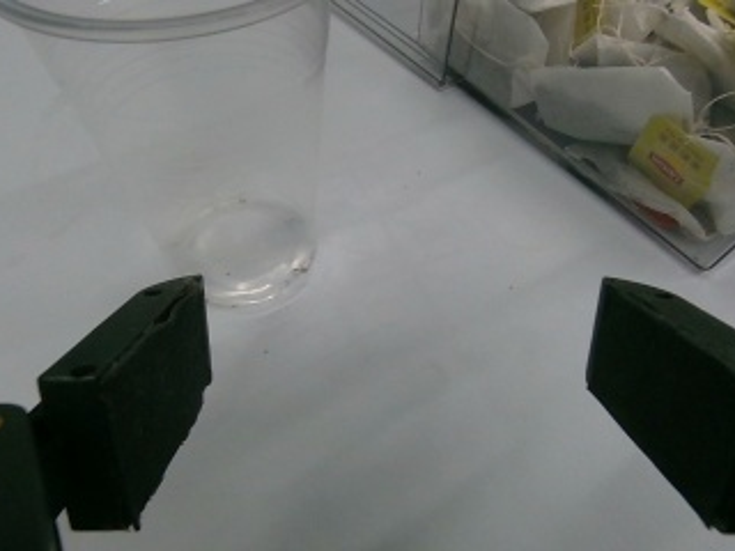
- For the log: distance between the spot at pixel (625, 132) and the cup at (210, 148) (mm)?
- 142 millimeters
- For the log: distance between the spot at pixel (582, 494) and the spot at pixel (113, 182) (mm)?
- 187 millimeters
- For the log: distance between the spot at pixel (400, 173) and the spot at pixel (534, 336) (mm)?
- 82 millimeters
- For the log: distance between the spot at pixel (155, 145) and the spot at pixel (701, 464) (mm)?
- 106 millimeters
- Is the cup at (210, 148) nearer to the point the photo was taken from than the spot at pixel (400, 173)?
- yes
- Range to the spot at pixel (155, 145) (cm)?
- 9.8 centimeters
